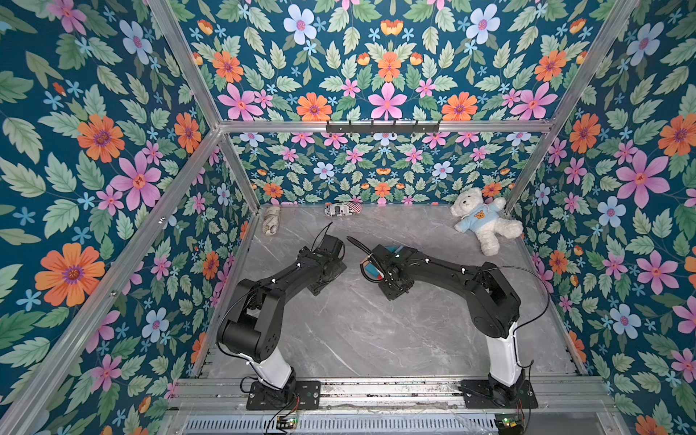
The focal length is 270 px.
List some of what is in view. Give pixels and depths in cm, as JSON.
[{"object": "metal hook rail", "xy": [394, 128], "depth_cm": 93.3}, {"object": "white teddy bear blue shirt", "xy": [479, 215], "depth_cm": 107.7}, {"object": "map print shoe", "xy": [272, 213], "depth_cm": 115.3}]
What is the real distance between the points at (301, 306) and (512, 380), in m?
0.652
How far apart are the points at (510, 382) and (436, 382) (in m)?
0.225
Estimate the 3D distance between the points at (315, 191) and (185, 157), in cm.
50.3
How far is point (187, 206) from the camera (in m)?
0.832
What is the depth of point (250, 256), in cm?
106.1
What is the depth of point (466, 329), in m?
0.875
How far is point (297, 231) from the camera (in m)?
1.139
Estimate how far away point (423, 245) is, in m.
1.093
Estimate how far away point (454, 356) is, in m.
0.823
